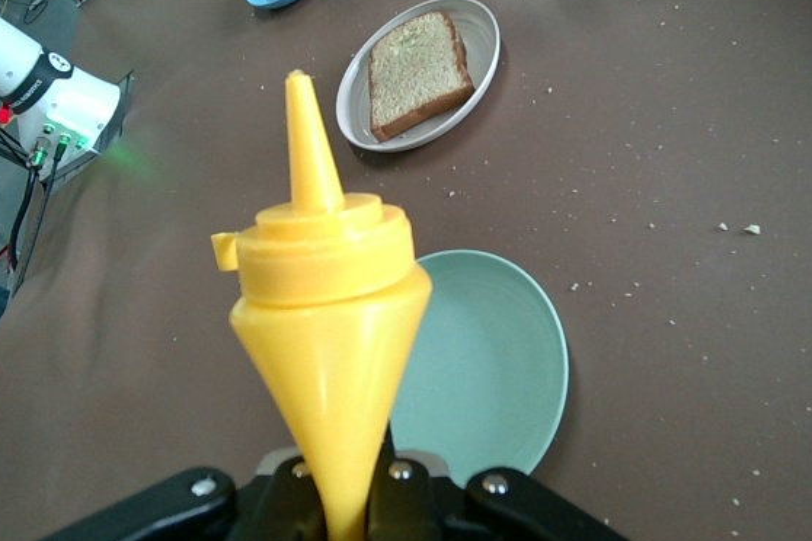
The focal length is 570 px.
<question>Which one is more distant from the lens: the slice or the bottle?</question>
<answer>slice</answer>
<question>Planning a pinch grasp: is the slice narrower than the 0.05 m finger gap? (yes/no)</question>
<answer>No</answer>
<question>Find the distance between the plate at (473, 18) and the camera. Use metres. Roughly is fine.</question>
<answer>0.59</answer>
